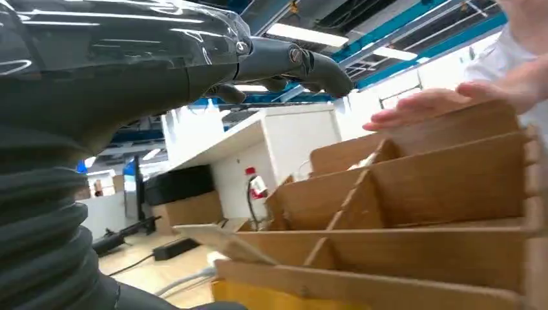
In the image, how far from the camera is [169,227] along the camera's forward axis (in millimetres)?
1003
